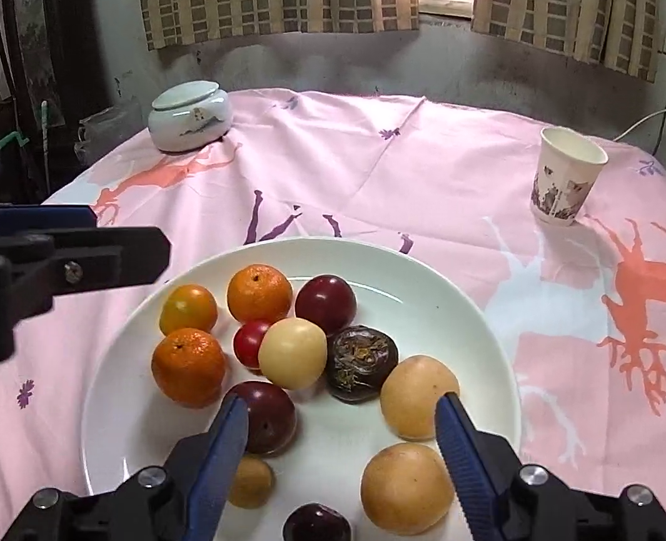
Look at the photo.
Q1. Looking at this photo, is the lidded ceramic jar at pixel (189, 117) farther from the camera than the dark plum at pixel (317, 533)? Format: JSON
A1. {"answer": true}

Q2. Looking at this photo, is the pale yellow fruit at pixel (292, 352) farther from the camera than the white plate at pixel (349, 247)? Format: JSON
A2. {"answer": false}

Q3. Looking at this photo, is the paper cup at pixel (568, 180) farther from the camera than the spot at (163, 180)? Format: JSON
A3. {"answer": false}

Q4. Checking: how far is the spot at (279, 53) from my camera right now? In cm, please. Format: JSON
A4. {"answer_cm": 106.8}

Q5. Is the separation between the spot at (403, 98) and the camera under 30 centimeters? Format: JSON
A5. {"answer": false}

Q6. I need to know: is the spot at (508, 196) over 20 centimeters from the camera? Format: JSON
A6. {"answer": true}

